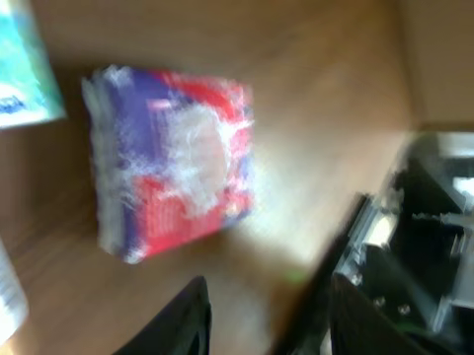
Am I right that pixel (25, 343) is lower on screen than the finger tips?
Yes.
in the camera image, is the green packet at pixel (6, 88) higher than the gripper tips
Yes.
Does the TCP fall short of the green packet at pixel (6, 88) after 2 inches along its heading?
yes
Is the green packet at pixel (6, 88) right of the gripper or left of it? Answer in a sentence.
With respect to the fingers, the green packet at pixel (6, 88) is located on the left.
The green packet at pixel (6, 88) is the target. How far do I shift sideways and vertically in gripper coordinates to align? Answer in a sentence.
The alignment correction needed for the green packet at pixel (6, 88) in the gripper's frame is 5.9 inches left and 1.5 inches up.
